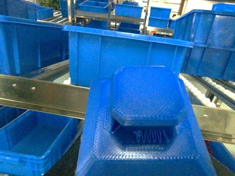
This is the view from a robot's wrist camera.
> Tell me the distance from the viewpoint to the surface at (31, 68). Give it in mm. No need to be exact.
487
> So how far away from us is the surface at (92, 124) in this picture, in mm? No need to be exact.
64
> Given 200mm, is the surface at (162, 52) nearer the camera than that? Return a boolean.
False
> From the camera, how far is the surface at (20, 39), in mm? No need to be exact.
429
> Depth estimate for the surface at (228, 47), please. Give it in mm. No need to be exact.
743
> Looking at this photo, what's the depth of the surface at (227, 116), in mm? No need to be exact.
383
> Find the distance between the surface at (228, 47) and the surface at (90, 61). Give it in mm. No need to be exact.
722
